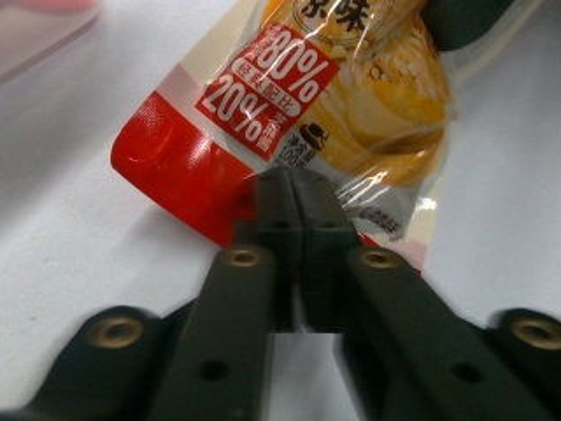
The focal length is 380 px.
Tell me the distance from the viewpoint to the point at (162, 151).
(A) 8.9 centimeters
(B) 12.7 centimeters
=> A
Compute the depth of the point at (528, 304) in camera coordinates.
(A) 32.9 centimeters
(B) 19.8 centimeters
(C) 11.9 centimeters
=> C
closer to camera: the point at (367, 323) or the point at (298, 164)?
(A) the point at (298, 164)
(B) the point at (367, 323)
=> B
